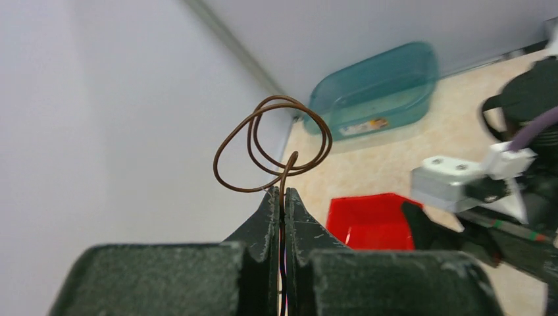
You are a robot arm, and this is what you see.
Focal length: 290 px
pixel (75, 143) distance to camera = 21.9 inches.
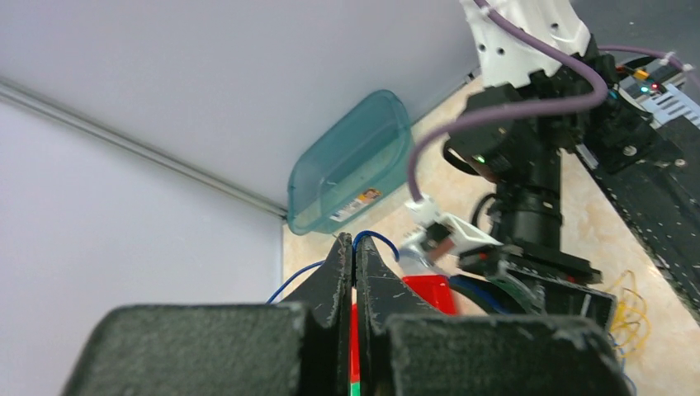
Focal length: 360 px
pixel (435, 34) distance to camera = 28.9 inches.
